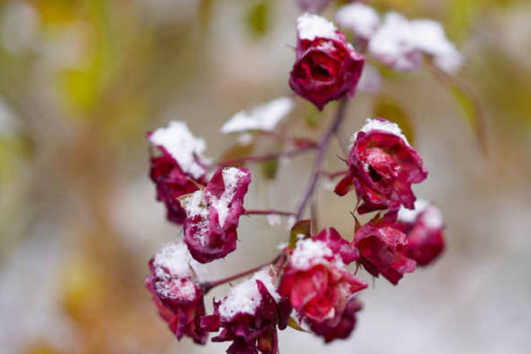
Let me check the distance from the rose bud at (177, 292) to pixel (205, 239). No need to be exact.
0.03 metres.
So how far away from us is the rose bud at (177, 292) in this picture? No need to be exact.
0.28 metres.
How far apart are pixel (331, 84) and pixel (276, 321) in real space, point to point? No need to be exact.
0.08 metres.
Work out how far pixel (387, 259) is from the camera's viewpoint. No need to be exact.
0.27 metres.
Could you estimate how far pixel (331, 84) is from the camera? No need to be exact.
0.28 metres.
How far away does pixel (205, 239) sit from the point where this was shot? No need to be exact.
0.26 metres.
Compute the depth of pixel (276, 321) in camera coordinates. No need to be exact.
0.27 metres.
